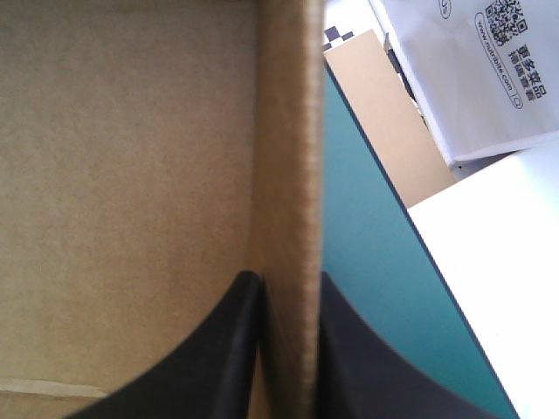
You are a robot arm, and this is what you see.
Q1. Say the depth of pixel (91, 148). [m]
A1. 0.158

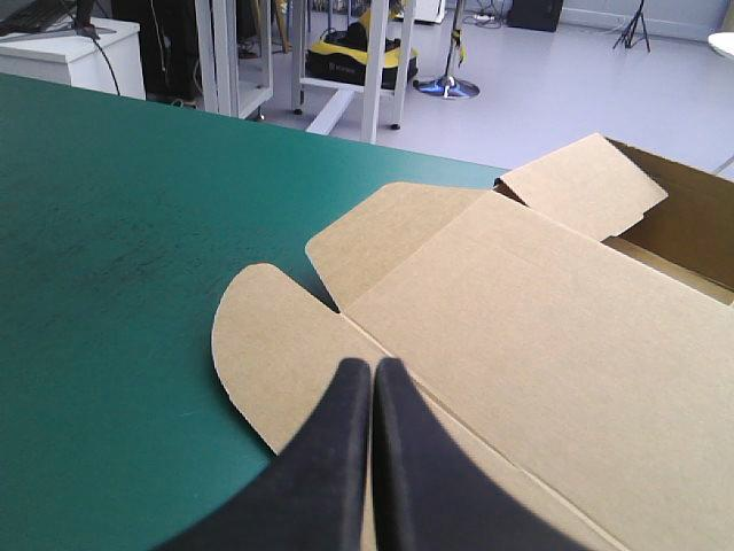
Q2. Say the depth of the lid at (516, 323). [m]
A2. 0.383

